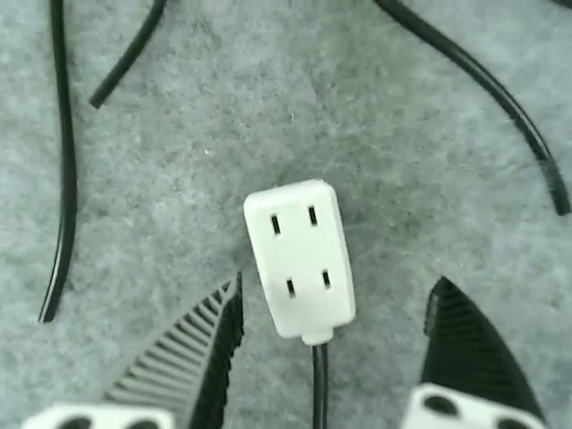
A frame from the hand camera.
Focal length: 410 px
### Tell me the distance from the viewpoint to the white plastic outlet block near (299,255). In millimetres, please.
approximately 121 mm

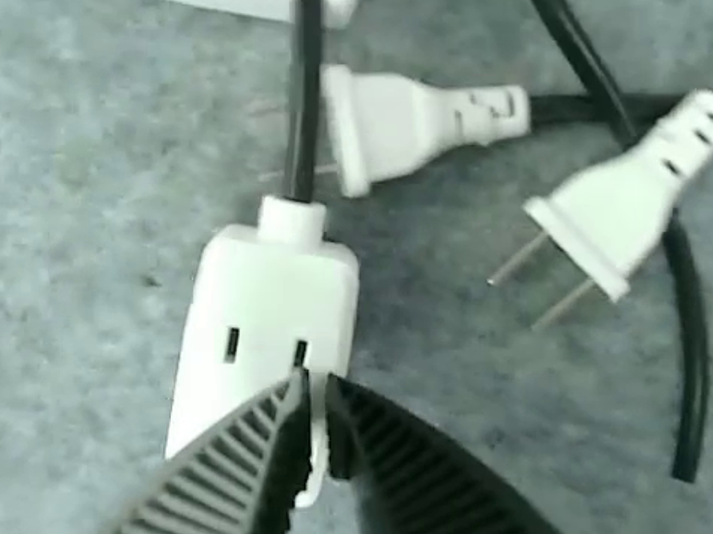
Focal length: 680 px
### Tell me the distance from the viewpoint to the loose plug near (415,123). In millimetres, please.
approximately 118 mm

